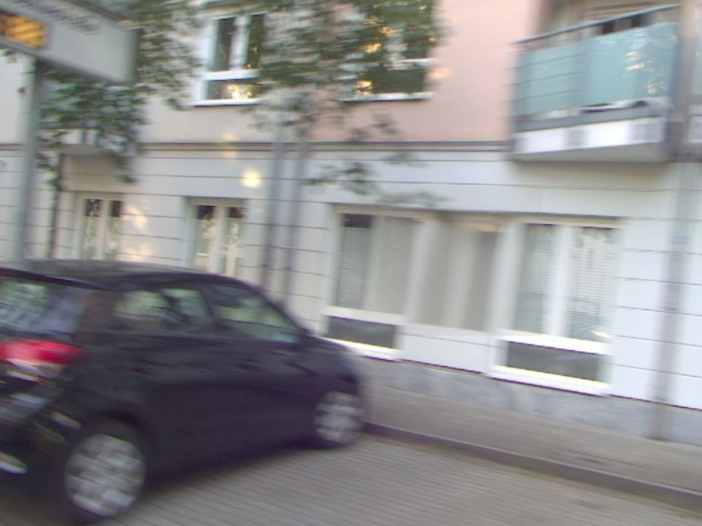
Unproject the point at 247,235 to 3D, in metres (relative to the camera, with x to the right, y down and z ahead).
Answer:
(-1.56, -0.39, 11.66)

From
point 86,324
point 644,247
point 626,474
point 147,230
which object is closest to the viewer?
point 86,324

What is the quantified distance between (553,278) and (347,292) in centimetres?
310

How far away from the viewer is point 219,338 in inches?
209

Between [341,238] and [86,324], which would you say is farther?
[341,238]

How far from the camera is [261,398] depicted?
554cm

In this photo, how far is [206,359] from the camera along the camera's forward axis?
510 cm

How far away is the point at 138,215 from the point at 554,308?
7523 millimetres

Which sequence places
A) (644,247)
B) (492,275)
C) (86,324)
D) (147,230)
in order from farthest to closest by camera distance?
1. (147,230)
2. (492,275)
3. (644,247)
4. (86,324)

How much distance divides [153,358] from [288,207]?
6.75m

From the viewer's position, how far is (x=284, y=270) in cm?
1108

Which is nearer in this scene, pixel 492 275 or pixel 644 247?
pixel 644 247

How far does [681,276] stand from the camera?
786cm

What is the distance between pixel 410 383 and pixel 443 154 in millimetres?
2920

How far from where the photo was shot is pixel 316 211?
10978 millimetres

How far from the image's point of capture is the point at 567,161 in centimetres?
878

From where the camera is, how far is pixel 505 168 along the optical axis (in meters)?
9.29

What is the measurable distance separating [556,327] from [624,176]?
1882 mm

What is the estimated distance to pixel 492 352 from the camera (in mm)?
9180

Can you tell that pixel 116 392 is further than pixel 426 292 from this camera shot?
No

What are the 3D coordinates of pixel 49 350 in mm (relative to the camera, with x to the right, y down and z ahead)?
(-1617, 461, 4181)

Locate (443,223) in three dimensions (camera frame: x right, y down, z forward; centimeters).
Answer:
(121, -48, 974)

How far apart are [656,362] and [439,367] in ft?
9.01
